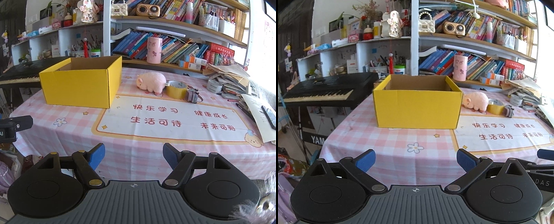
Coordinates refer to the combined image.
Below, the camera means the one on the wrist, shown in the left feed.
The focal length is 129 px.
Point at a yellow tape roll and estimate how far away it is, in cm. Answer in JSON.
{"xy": [176, 88], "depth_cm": 42.7}
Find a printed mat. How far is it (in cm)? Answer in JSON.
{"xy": [172, 119], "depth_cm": 34.5}
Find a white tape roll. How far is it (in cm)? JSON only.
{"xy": [214, 86], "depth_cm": 51.8}
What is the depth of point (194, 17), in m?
0.562
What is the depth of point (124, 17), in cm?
58.7
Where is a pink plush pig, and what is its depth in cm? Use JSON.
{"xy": [151, 83], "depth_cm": 43.7}
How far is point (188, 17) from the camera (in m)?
0.554
